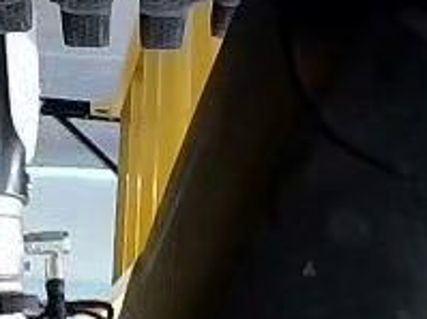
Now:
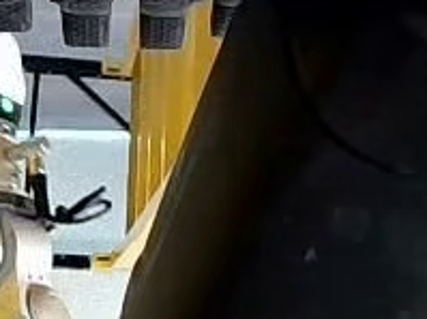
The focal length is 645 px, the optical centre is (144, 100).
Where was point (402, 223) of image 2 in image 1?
on the gripper
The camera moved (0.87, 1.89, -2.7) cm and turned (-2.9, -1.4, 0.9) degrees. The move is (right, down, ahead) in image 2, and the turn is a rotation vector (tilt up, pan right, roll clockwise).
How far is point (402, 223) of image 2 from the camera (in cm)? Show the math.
Same point in image 1: it moves with the camera, so can't triangulate
Depth by eye ≈ 5.9 cm
